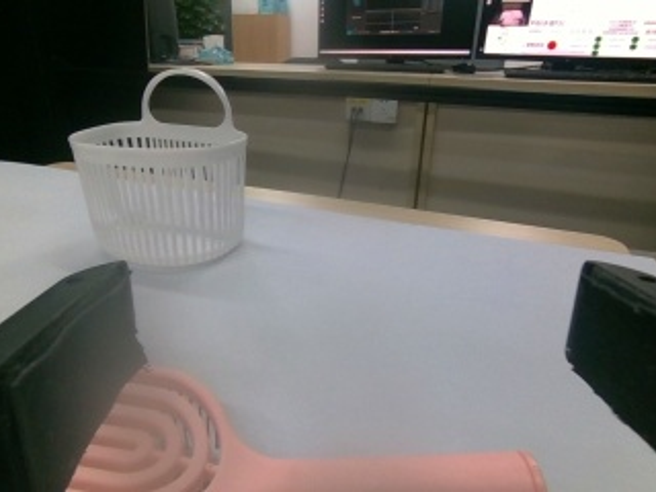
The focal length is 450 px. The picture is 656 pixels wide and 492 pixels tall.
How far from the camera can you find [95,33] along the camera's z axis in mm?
1349

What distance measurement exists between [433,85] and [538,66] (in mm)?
477

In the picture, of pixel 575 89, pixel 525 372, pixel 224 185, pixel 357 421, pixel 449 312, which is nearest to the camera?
pixel 357 421

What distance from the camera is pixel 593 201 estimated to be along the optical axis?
53.27 inches

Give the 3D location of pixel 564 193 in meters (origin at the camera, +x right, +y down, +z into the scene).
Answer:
(0.719, -0.159, 1.379)

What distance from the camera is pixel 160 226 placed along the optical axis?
1.057 ft

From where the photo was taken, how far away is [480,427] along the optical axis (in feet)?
0.670

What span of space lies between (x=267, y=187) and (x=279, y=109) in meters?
0.304

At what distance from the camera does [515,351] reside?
0.255 metres

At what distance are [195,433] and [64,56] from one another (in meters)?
1.629

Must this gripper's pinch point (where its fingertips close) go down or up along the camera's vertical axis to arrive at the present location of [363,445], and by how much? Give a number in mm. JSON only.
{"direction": "down", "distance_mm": 80}

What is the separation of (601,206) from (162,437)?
1.486 metres

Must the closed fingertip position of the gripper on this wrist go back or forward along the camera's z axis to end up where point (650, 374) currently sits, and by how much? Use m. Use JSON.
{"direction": "back", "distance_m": 0.041}

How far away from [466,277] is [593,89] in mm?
1146

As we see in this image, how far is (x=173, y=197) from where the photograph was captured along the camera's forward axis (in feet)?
1.033

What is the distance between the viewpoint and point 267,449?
0.191 meters

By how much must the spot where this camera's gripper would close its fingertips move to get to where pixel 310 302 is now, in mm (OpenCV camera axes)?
(-16, 32, 189)

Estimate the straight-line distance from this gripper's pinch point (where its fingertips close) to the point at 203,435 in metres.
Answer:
0.097

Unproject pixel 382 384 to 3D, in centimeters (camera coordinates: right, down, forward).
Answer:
(2.8, 7.1, 23.0)

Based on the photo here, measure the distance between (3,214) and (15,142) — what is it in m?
1.300

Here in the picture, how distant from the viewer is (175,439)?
161mm

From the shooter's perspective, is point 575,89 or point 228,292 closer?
point 228,292

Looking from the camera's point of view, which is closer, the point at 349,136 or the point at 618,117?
the point at 618,117

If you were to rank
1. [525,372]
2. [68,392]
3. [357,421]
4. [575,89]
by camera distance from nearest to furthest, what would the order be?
[68,392], [357,421], [525,372], [575,89]

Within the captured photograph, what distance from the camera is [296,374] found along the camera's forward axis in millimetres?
236

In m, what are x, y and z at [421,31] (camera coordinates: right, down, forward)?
(0.349, -0.805, 1.681)

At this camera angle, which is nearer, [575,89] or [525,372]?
[525,372]
